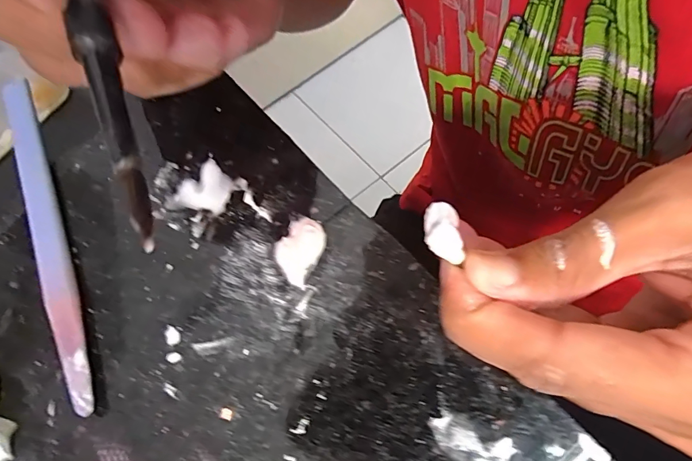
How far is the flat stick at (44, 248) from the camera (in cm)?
14.0
